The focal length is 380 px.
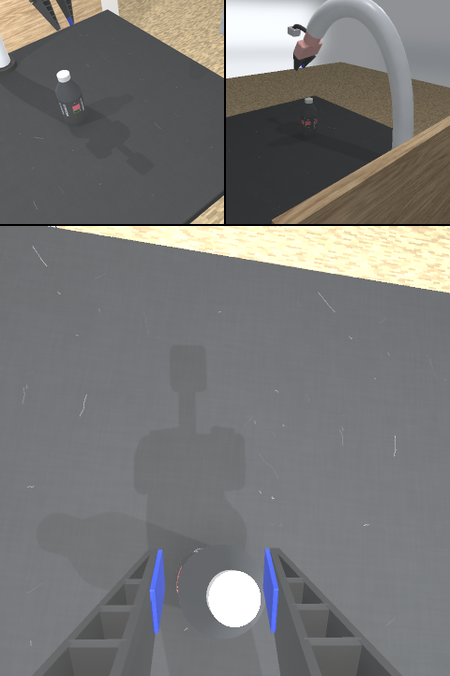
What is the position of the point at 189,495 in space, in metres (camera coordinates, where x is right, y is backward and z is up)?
(-0.036, -0.380, -0.045)

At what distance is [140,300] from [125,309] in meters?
0.021

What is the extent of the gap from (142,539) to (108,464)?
8.2 cm

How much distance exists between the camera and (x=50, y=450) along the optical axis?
371mm

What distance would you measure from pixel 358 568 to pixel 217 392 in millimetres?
234

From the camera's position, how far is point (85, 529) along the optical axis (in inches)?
14.05

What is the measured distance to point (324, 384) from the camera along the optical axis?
17.15 inches

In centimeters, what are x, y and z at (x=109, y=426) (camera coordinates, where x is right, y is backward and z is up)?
(-12.0, -38.6, 2.6)

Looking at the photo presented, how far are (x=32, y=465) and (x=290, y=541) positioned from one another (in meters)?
0.267

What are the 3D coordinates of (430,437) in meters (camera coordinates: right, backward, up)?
(0.232, -0.438, 0.015)

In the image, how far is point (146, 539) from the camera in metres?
0.363

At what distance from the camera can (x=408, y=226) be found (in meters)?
1.749

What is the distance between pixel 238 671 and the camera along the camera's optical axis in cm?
34.6

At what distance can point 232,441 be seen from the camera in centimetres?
40.2

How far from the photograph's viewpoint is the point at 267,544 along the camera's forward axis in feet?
1.243

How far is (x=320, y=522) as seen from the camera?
393mm
